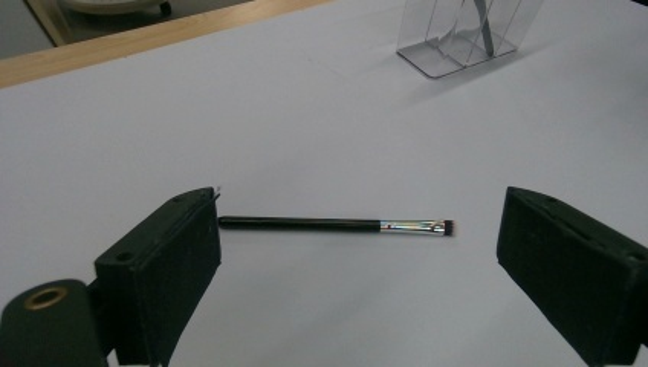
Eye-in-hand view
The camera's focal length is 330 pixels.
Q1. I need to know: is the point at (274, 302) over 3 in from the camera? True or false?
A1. True.

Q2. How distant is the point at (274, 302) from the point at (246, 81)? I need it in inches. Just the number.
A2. 8.0

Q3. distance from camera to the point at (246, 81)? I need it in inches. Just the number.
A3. 11.8

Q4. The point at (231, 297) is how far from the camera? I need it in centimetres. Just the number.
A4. 17.8

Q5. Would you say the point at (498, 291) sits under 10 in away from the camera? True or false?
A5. True.

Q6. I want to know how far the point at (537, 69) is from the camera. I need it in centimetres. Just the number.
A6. 32.9

